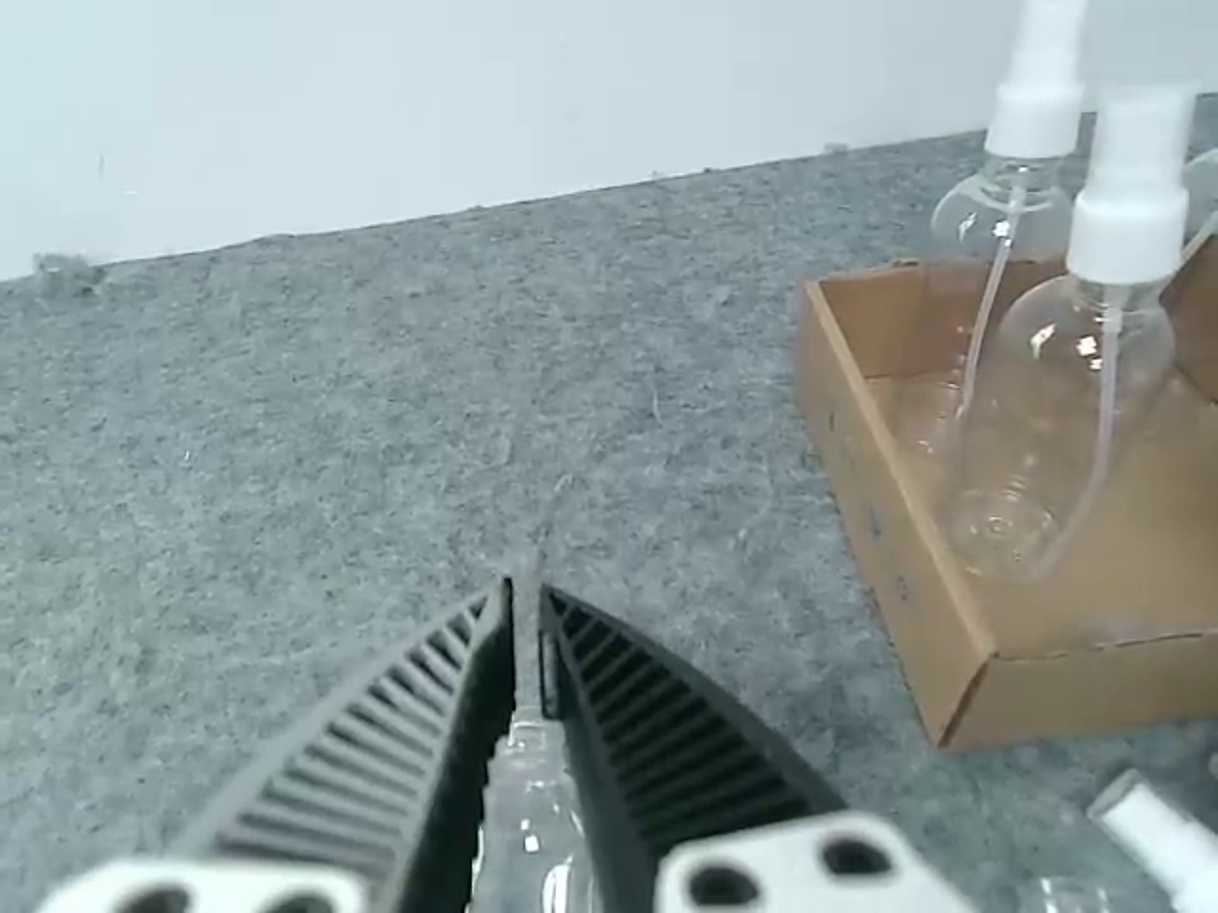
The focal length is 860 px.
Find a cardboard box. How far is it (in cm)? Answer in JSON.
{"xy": [1106, 645], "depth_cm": 23.2}
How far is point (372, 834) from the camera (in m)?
0.083
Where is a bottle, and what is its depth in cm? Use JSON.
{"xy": [1013, 185], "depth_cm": 27.6}
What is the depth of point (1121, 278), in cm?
23.3
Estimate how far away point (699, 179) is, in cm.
52.3
